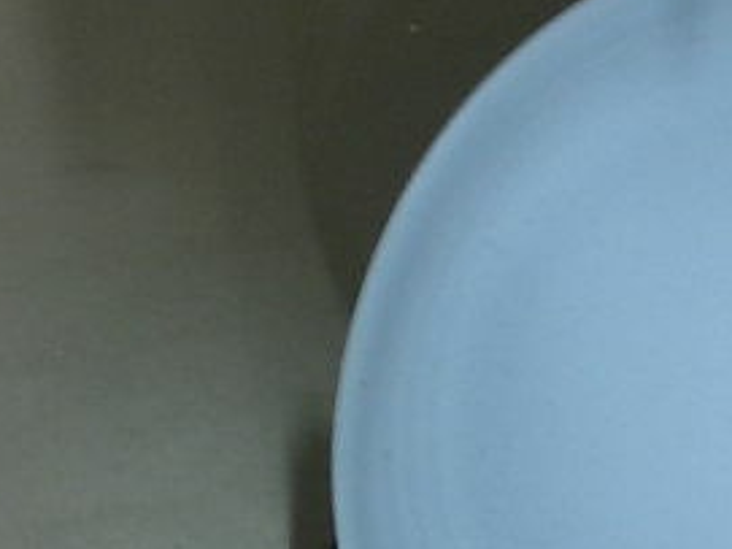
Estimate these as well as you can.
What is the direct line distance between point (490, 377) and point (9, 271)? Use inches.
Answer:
4.2
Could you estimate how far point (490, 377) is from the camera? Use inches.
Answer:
10.7
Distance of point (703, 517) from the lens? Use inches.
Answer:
11.5
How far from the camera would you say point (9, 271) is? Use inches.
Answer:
10.9
